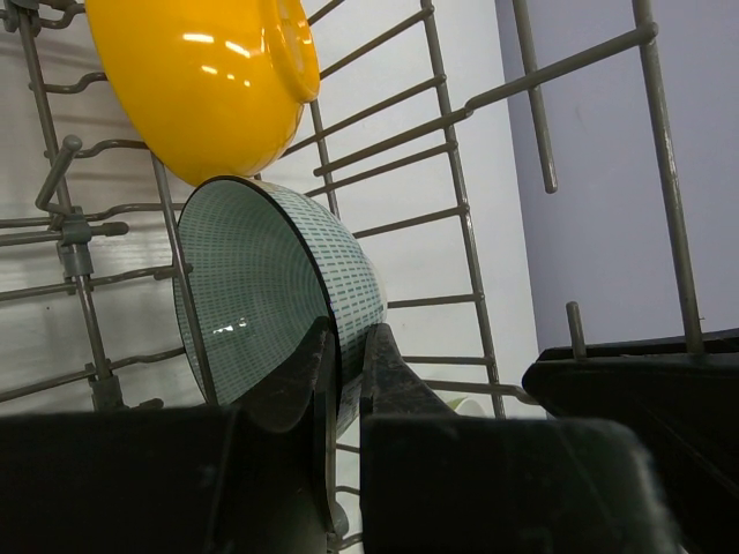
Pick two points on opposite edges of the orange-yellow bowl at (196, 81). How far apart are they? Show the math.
Real size ≈ 8.1 cm
Edge pixels: (116, 92), (318, 92)
Size in the image = 318 - 116 = 202 px
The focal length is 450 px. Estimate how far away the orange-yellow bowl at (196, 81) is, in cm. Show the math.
Distance = focal length * real size / size in the image = 450 * 8.1 / 202 = 18.0 cm
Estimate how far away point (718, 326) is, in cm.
53.9
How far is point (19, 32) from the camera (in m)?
0.212
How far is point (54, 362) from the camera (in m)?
0.212
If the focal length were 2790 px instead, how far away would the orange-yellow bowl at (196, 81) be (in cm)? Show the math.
Distance = focal length * real size / size in the image = 2790 * 8.1 / 202 = 111.9 cm
